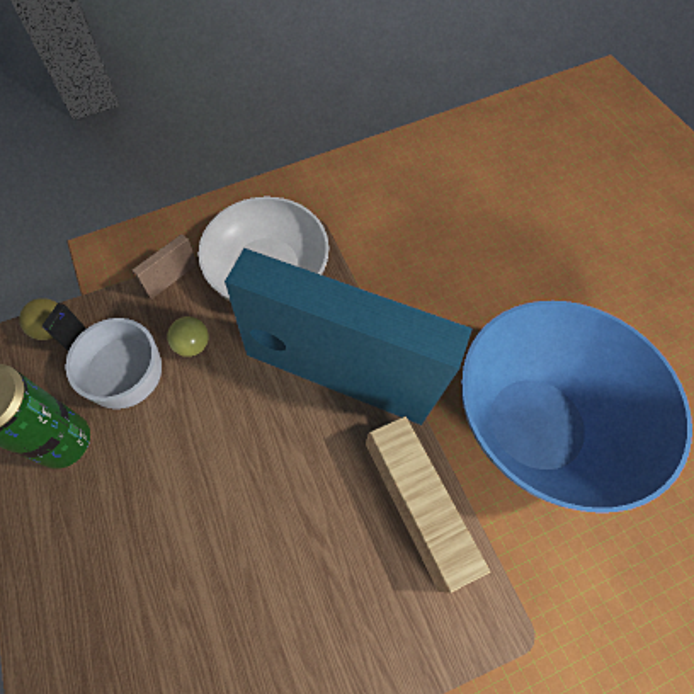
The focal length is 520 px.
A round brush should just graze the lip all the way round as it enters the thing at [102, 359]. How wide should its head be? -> 77 millimetres
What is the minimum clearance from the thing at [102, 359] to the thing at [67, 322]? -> 11 millimetres
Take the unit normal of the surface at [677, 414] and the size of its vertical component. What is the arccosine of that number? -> 74°
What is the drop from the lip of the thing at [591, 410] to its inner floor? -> 77 millimetres
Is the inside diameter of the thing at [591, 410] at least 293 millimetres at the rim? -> No
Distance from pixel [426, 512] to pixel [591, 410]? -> 193 millimetres
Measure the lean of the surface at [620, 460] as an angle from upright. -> 33°
